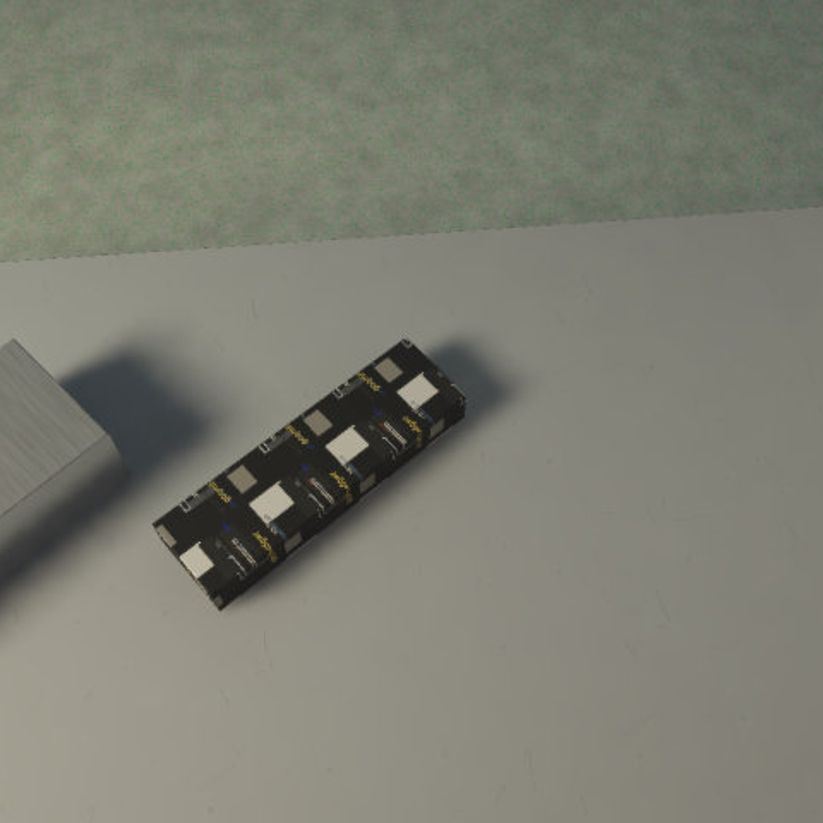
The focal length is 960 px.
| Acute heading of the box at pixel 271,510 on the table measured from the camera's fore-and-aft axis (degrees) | 47 deg |
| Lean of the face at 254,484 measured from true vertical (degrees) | 90 deg |
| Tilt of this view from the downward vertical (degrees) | 28 deg |
